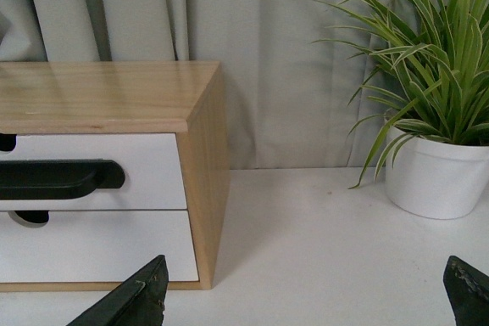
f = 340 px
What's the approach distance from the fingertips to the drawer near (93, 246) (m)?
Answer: 0.195 m
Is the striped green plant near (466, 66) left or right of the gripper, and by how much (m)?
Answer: 0.229 m to the right
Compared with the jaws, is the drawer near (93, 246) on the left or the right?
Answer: left
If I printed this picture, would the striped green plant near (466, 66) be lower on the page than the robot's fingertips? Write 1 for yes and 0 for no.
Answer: 0
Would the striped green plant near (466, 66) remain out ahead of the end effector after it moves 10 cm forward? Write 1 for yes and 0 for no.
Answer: 1
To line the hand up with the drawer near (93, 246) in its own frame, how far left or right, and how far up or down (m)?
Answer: 0.194 m to the left / 0.159 m down
